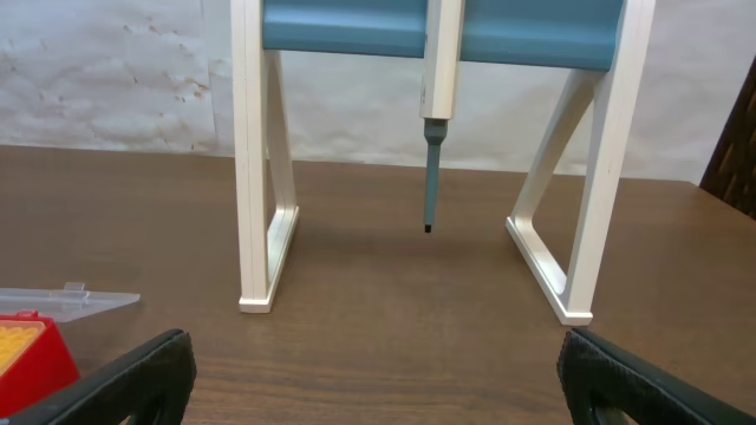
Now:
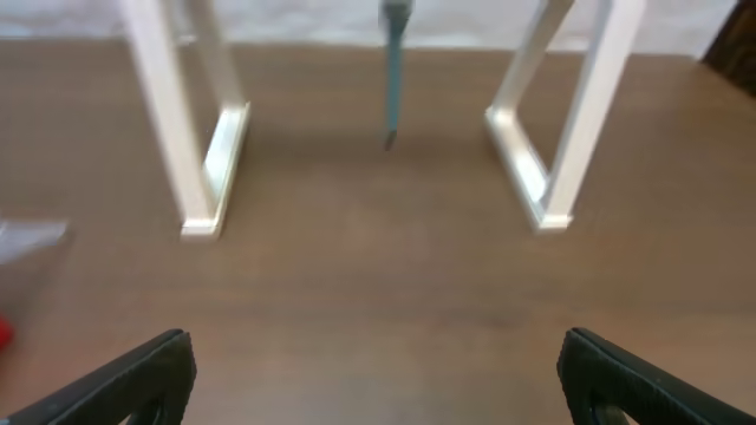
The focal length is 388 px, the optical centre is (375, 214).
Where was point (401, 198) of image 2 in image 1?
[431, 290]
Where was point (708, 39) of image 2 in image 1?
[703, 169]
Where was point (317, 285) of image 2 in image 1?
[355, 360]
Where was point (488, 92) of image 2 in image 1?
[508, 205]
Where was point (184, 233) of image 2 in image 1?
[239, 308]
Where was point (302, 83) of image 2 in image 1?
[345, 192]
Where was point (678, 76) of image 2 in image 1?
[679, 198]
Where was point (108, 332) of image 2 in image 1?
hidden
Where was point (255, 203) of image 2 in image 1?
[302, 287]
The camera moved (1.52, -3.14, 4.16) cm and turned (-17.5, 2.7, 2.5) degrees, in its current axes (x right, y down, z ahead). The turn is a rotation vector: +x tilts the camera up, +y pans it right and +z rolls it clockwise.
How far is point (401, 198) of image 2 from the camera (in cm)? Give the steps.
Same point in image 1: (431, 290)
Lens distortion: small
With the camera's turn undone = (431, 290) rotated by (17.5, -2.7, -2.5) degrees = (412, 168)
Disparity in y = 168 - 198 = -30 px
Pixels from centre = 168 - 214 = -46 px
Depth = (focal length * move down - pixels from centre * move ahead) / disparity = (388 * (-3.14) - (-46) * 4.16) / (-30) = (-1218.32 - (-191.36)) / (-30) = -1026.96 / (-30) = 34.2 cm
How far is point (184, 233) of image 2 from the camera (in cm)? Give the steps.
Same point in image 1: (239, 308)
Lens distortion: small
With the camera's turn undone = (239, 308) rotated by (17.5, -2.7, -2.5) degrees = (224, 194)
Disparity in x = 224 - 184 = 40 px
Pixels from centre = 224 - 375 = -151 px
Depth = (focal length * move right - pixels from centre * move ahead) / disparity = (388 * 1.52 - (-151) * 4.16) / 40 = (589.76 - (-628.16)) / 40 = 1217.92 / 40 = 30.4 cm
